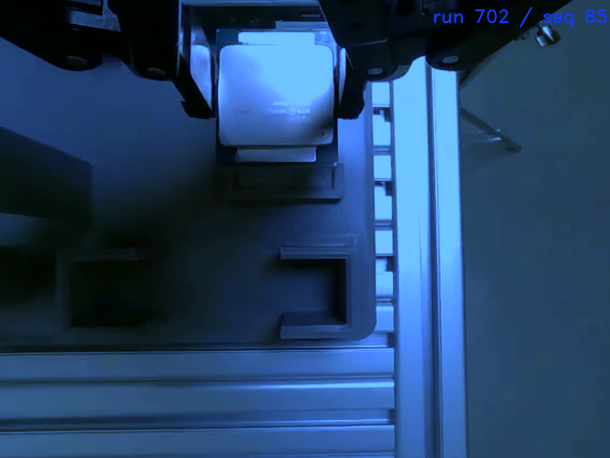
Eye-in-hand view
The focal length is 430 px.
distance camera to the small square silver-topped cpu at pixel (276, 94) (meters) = 0.14
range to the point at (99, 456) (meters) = 0.22
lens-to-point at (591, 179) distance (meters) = 1.10
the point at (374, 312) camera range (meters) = 0.21
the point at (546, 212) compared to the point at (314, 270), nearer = point at (314, 270)
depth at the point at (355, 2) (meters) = 0.08
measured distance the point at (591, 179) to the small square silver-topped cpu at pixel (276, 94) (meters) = 1.23
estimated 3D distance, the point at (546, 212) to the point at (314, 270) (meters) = 1.08
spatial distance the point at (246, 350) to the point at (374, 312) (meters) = 0.07
